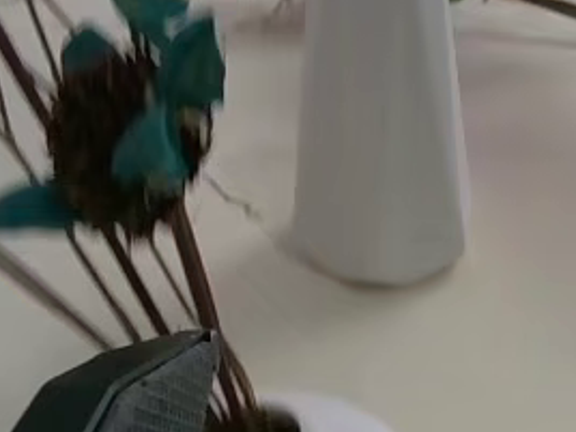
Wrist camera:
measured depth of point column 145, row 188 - 12 cm
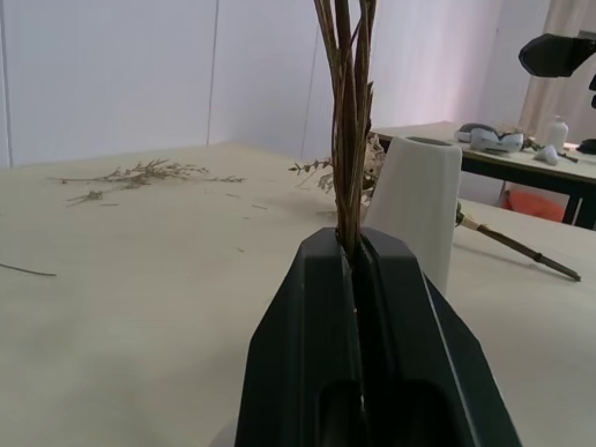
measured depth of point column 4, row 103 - 62 cm
